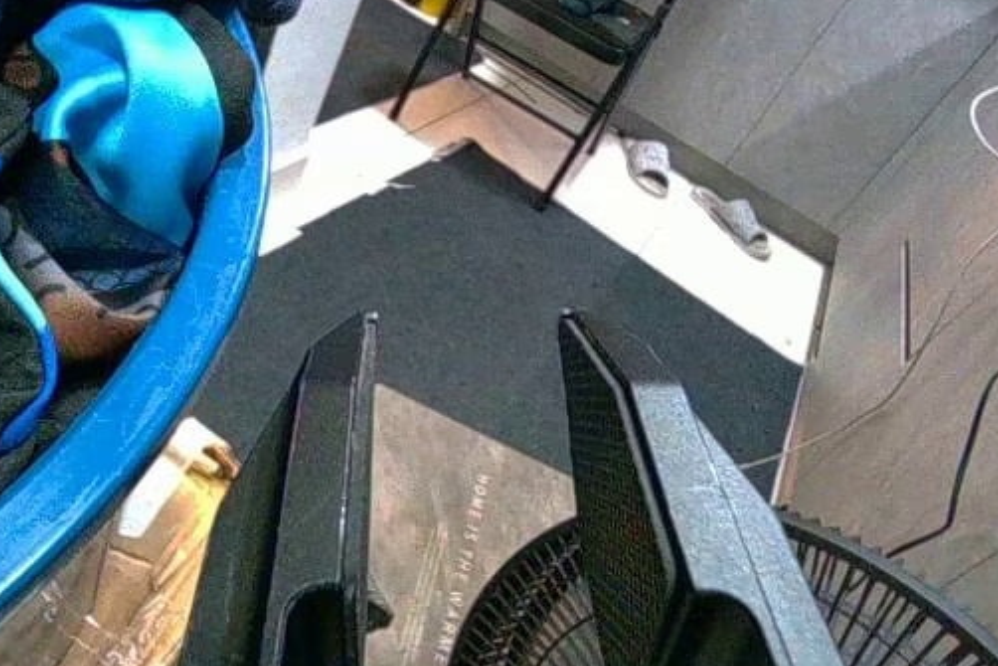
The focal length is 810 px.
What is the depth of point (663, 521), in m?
0.072
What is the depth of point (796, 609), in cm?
6.7
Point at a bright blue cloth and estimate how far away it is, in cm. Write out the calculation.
Position in the image: (134, 106)
Endpoints: (49, 22), (208, 175)
Apparent size = sqrt((208 - 49)^2 + (175 - 22)^2) = 221 px
Actual size ≈ 4.5 cm
Depth = focal length * actual size / apparent size = 810 * 4.5 / 221 = 16.5 cm
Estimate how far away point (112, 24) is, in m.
0.166
